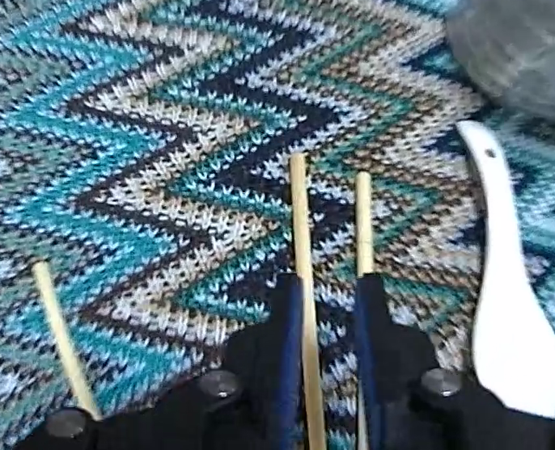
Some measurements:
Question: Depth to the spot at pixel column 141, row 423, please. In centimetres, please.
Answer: 7.9

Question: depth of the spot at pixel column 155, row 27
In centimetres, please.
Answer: 19.5

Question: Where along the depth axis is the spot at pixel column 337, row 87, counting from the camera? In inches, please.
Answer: 8.0

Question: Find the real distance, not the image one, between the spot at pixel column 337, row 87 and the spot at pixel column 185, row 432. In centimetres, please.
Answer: 16.3

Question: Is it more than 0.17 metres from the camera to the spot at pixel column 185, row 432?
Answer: No.

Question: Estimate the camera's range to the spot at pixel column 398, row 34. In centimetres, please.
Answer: 21.8

